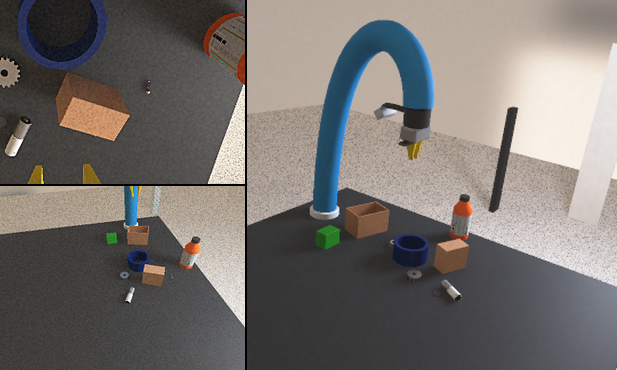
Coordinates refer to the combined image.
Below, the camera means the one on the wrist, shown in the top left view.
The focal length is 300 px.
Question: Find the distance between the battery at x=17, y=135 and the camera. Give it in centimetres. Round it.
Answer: 41 centimetres

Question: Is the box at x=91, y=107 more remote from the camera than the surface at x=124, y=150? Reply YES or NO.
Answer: NO

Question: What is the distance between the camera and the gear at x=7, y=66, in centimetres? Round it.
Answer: 36 centimetres

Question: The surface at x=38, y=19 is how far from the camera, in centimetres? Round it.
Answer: 36 centimetres

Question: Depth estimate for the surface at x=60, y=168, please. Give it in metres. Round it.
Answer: 0.48 metres

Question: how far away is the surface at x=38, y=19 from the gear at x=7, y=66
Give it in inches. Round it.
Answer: 3 inches

